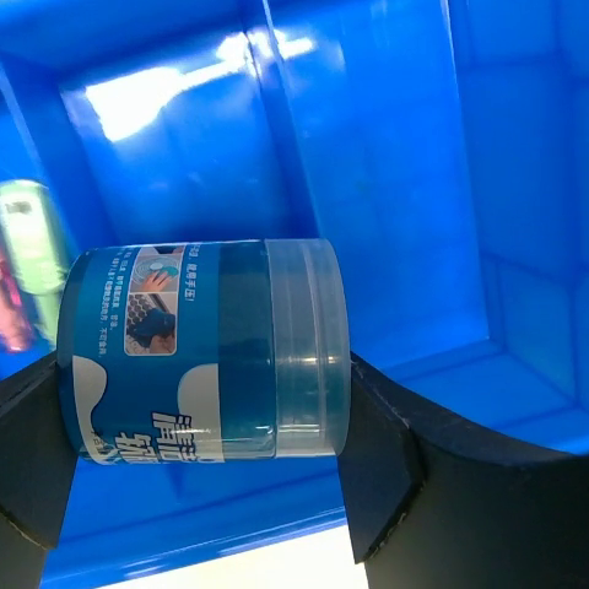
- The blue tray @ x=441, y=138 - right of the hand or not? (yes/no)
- Yes
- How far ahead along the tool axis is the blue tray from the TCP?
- 10.5 cm
